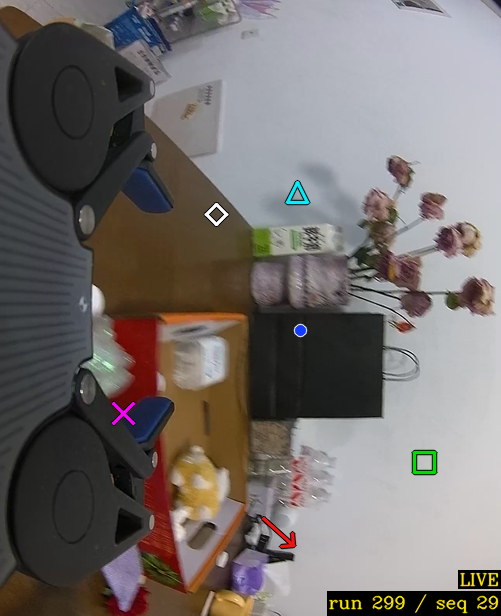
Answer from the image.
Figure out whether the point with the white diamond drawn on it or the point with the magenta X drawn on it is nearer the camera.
the point with the magenta X drawn on it
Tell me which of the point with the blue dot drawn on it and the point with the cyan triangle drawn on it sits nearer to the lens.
the point with the blue dot drawn on it
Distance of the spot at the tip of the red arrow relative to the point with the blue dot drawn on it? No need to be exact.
74 centimeters
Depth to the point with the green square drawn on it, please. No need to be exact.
64 centimeters
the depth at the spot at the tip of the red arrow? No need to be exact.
71 centimeters
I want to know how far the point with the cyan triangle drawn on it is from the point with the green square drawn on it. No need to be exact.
90 centimeters
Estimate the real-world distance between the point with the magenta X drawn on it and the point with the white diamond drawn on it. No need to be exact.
39 centimeters
